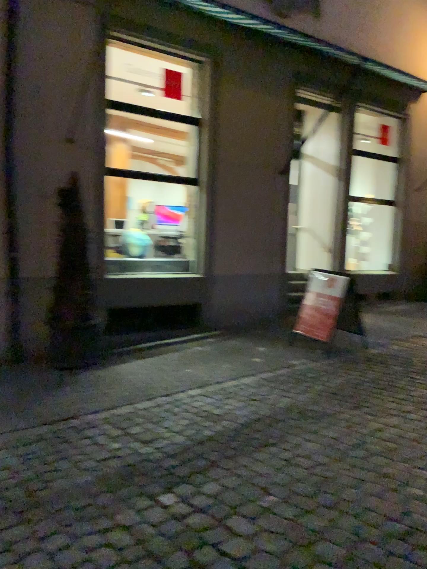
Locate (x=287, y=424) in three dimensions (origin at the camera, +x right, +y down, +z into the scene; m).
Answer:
(0.58, 1.13, 3.66)

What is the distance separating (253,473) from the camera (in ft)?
9.50

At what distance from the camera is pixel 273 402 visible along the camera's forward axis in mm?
4188

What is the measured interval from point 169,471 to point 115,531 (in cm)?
66

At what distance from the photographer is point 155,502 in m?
2.62

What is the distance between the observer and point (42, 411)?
13.5 ft

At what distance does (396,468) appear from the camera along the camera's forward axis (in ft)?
9.38

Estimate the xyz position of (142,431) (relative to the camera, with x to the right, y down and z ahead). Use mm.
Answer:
(-541, 1178, 3637)

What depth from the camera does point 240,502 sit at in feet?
8.46

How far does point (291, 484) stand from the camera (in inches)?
107

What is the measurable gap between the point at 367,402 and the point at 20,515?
9.31 feet

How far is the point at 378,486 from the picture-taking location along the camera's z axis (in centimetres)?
266

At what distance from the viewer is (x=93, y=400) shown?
171 inches

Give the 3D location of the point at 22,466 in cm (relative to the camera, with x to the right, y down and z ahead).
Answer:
(-126, 125, 312)
